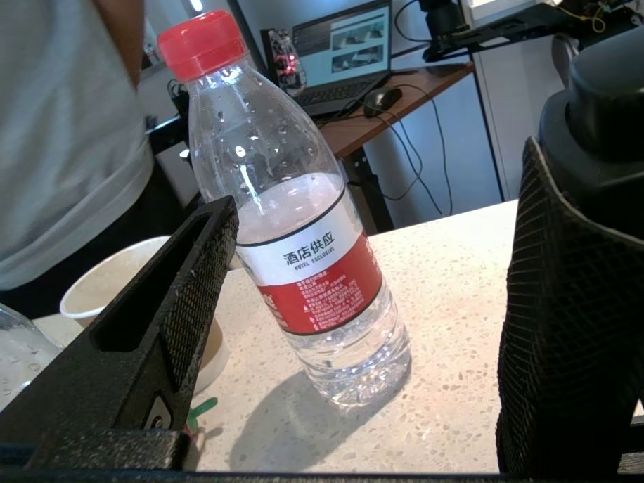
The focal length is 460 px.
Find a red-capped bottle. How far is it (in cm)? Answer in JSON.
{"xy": [287, 215], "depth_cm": 20.1}
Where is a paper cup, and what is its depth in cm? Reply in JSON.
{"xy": [106, 286], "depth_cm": 30.4}
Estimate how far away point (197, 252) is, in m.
0.101
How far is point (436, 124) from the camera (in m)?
1.552
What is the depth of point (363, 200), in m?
1.296
